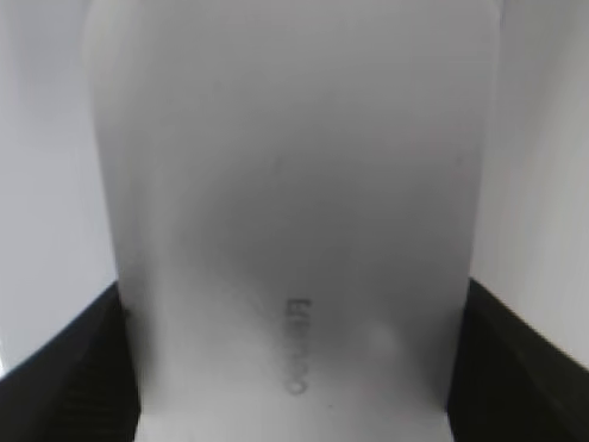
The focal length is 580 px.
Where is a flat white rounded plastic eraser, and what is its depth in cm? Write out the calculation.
Pixel: (294, 179)
Edges: (111, 221), (474, 221)
Size in pixels = 474 − 111 = 363 px
Real size ≈ 6.1 cm
Distance = focal length × real size ÷ size in pixels = 580 × 6.1 ÷ 363 = 9.7 cm
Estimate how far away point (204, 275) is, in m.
0.099
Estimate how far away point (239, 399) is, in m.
0.111
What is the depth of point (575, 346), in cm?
18.3
